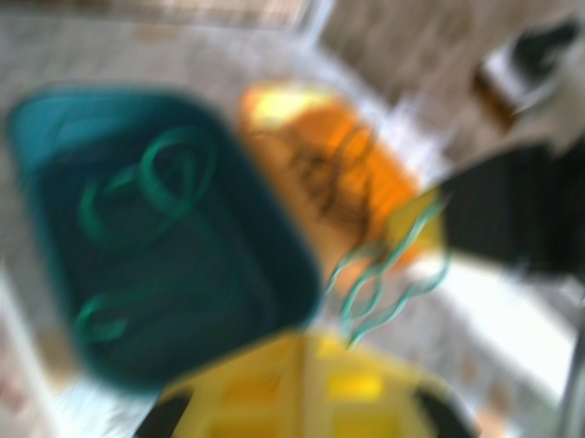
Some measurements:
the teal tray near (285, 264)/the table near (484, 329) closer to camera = teal tray
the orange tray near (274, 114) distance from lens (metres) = 0.426
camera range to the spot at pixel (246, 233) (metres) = 0.320
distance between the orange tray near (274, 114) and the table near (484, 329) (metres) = 0.346
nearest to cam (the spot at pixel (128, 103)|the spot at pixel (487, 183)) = spot at pixel (487, 183)
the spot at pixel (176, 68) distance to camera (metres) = 0.457
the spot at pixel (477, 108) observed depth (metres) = 0.599
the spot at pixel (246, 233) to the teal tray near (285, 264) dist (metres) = 0.054
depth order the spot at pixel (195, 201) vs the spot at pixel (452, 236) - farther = spot at pixel (195, 201)
